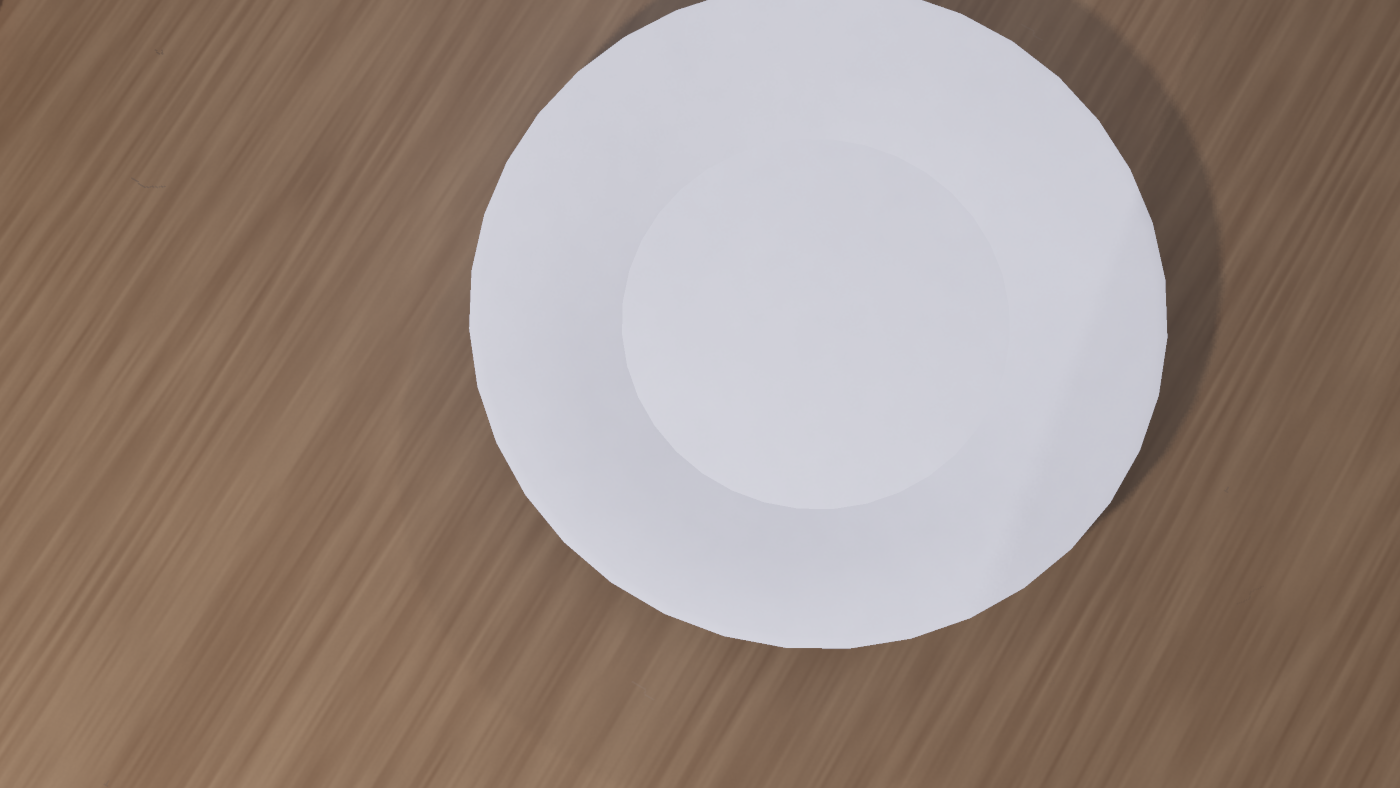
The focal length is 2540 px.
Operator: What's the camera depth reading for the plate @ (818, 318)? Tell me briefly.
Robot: The camera is 68.8 cm from the plate @ (818, 318).
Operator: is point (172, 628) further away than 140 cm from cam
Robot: no
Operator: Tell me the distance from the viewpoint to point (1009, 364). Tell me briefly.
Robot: The depth is 68.4 cm.
